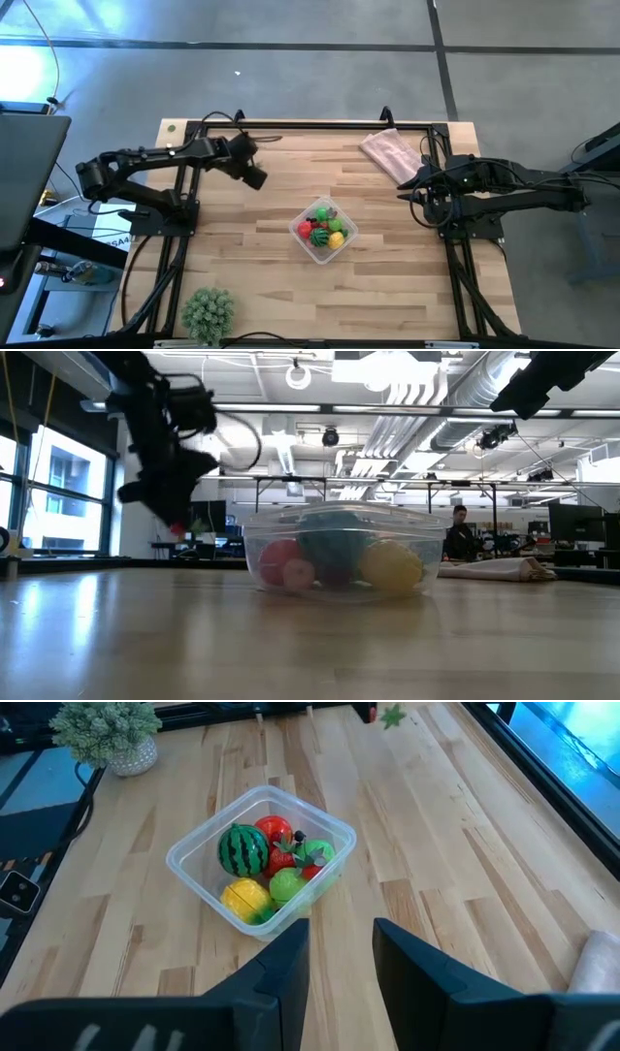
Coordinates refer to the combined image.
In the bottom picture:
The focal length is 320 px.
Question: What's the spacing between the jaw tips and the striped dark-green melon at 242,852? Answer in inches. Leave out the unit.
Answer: 11.0

